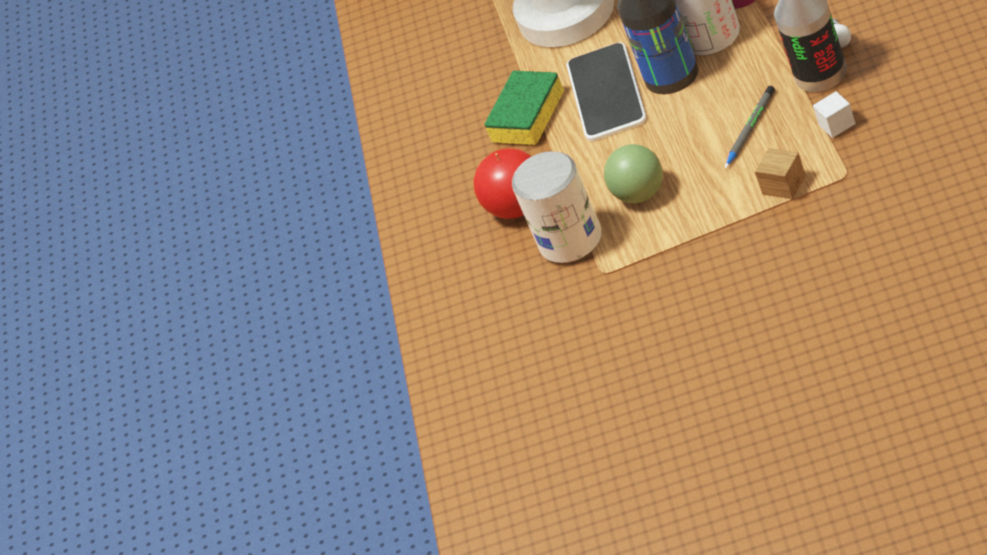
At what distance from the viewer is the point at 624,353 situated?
283.8 cm

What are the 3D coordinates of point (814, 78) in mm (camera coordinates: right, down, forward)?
(366, -227, 3010)

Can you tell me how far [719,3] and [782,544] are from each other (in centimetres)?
76.0

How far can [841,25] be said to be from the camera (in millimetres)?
3056

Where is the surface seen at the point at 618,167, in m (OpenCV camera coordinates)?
(0.139, -0.123, 2.949)

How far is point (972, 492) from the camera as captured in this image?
2.564 m

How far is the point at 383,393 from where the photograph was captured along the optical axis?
4.166m

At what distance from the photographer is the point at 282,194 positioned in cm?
458.1

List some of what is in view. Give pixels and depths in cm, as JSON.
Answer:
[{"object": "can", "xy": [557, 206], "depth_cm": 289.5}, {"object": "cube", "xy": [780, 173], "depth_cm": 289.6}]

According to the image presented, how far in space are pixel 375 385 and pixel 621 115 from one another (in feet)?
3.932

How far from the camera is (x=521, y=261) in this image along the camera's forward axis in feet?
9.802

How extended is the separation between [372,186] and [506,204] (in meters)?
0.229

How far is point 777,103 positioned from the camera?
3033 mm

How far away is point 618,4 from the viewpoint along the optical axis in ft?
9.993

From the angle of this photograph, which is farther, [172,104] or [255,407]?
[172,104]

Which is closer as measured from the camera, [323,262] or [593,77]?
[593,77]

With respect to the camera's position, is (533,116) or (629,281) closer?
(629,281)

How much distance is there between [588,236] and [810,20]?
1.136 feet
